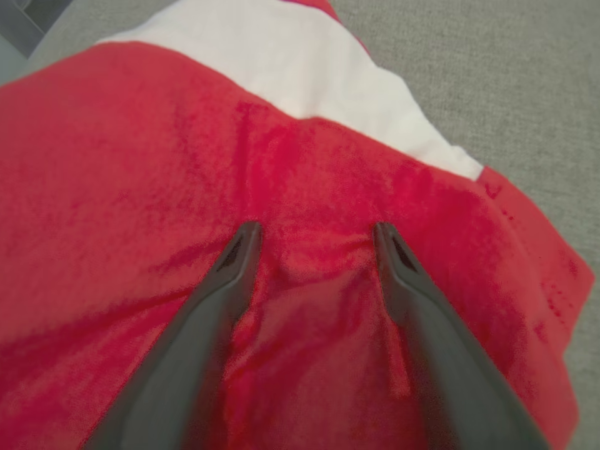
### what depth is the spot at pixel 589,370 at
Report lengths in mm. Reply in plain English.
The range from the camera to the spot at pixel 589,370 is 79 mm.

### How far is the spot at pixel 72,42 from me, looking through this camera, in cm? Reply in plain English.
In camera coordinates, the spot at pixel 72,42 has a depth of 14.2 cm.

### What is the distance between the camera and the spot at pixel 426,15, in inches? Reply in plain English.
The distance from the camera to the spot at pixel 426,15 is 4.5 in.

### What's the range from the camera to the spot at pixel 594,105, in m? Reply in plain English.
Looking through the camera, the spot at pixel 594,105 is about 0.100 m away.

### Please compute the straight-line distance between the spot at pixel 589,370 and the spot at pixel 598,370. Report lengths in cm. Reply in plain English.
distance from the spot at pixel 589,370 to the spot at pixel 598,370 is roughly 0.3 cm

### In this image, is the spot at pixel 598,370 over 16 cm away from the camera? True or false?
false

